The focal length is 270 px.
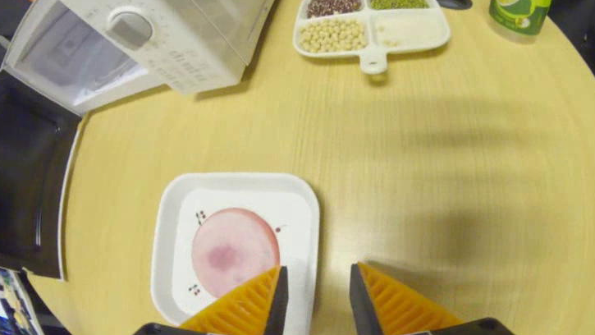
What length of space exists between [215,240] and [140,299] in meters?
0.144

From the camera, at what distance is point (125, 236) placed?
254mm

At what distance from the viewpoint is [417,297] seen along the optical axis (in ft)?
0.328

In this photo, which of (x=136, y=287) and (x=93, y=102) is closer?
(x=136, y=287)

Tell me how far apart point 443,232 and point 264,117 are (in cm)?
18.6

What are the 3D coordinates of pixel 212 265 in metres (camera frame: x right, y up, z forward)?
(-0.069, -0.090, 0.193)

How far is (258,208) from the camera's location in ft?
0.666

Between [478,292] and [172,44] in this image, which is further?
[172,44]

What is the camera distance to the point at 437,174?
171mm

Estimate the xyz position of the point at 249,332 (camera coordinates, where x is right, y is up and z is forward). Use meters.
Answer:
(-0.019, -0.072, 0.082)

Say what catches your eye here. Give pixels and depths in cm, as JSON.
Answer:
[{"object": "microwave", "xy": [166, 4], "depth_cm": 14.0}, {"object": "white square plate", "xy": [174, 209], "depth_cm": 22.3}]

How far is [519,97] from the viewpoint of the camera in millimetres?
162

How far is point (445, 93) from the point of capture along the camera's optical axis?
18.9cm

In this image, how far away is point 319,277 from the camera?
0.568 ft

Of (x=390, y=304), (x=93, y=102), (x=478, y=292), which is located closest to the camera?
(x=390, y=304)

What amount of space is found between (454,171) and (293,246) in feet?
0.437

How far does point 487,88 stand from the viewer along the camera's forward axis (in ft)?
0.577

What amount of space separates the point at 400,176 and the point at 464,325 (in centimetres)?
13.0
